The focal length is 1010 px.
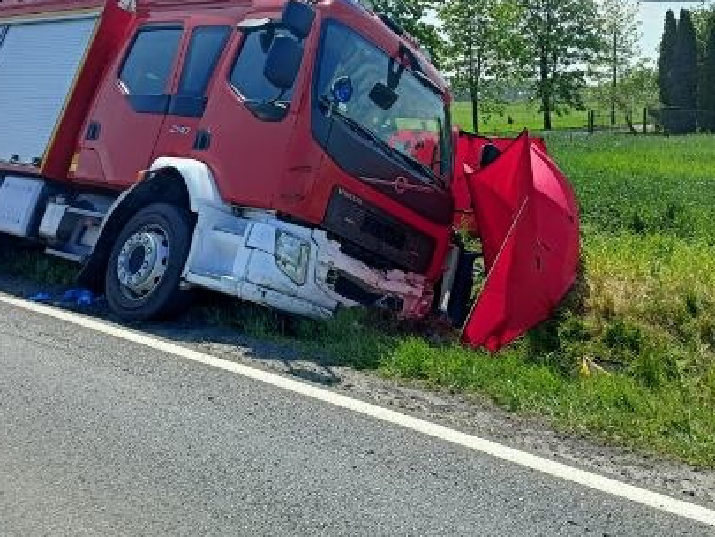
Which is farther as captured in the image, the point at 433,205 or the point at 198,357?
the point at 433,205

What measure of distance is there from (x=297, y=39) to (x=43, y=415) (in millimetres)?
3414

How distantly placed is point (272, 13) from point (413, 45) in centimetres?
132

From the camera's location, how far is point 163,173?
8.13 m

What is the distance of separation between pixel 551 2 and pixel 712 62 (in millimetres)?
11806

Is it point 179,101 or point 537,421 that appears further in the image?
point 179,101

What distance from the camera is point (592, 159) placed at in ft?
68.9

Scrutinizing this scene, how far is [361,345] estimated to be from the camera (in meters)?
6.78

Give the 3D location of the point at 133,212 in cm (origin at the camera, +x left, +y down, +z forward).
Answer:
(188, -47, 845)

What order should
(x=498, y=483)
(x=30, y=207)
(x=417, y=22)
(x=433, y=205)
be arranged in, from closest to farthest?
(x=498, y=483) < (x=433, y=205) < (x=30, y=207) < (x=417, y=22)

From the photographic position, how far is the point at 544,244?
7634 millimetres

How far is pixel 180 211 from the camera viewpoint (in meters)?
7.96

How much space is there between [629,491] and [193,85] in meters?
5.37

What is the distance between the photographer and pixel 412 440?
4.93 meters

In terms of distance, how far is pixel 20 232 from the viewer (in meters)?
9.73

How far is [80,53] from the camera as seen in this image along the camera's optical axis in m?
9.57

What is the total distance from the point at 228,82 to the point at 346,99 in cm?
105

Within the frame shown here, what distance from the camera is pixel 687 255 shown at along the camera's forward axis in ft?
28.1

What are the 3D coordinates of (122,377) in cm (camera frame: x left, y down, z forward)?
(139, 64, 602)

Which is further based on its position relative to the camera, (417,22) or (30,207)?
(417,22)

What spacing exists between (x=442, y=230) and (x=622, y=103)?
2593 inches

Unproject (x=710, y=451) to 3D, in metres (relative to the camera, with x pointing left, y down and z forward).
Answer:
(-1.68, 0.87, 4.82)

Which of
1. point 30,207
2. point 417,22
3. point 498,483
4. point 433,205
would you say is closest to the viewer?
point 498,483
